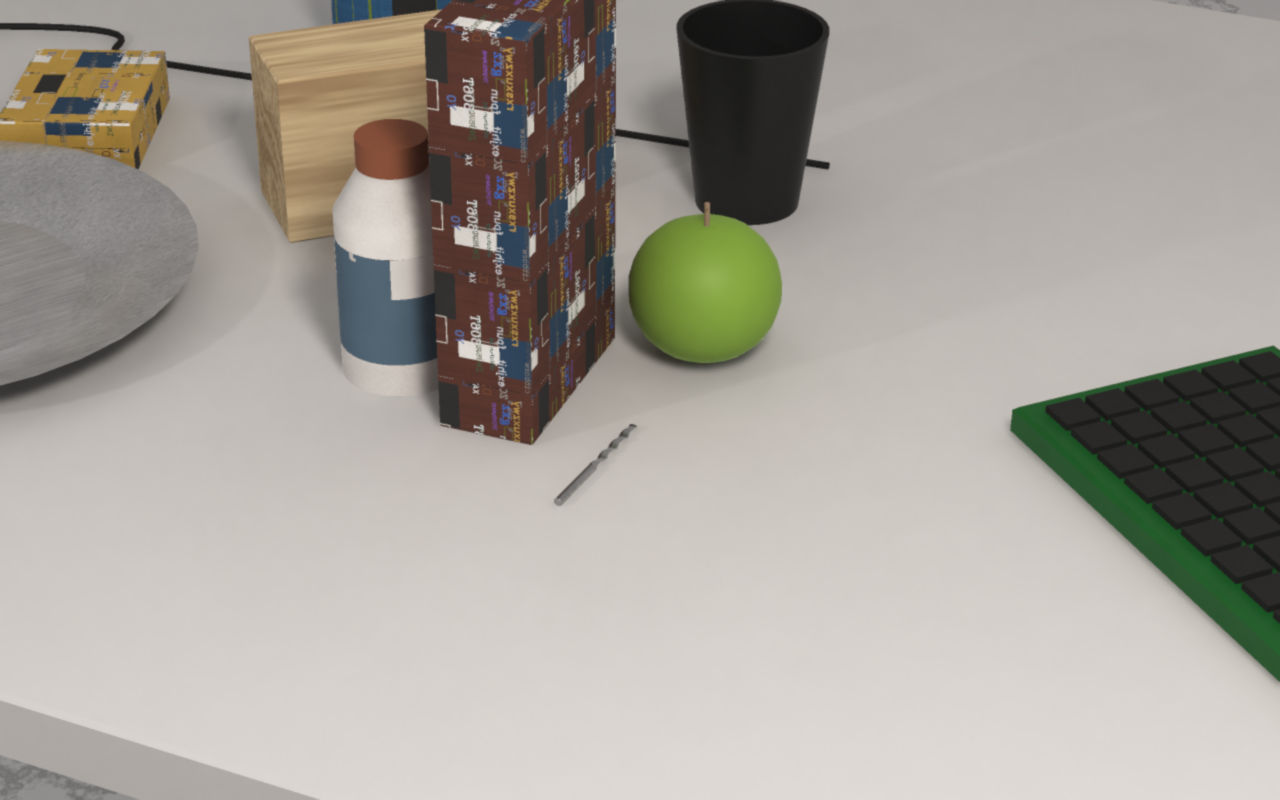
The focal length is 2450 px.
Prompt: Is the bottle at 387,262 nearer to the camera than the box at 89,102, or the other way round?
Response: the bottle

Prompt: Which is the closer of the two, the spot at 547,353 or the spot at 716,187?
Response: the spot at 547,353

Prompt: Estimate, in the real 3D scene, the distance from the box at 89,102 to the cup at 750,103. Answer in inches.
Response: 13.1 inches

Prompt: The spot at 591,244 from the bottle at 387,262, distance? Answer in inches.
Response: 3.4 inches

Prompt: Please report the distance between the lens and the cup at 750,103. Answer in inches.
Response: 44.1 inches

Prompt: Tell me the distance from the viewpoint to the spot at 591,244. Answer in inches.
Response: 40.0 inches

